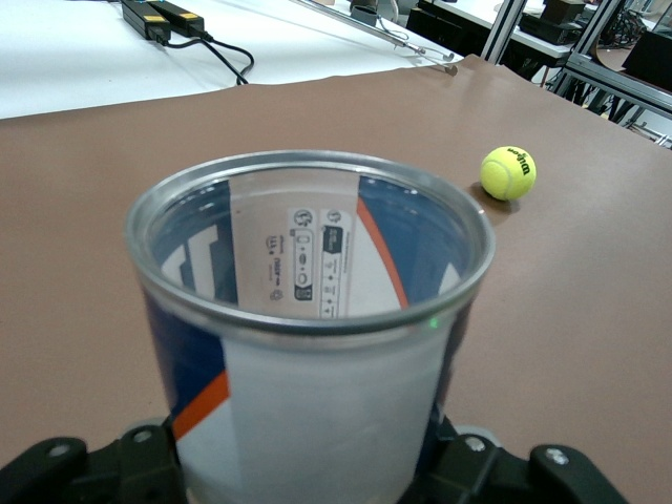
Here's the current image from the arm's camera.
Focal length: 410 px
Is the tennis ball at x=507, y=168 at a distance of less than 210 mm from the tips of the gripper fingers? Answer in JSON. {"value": false}
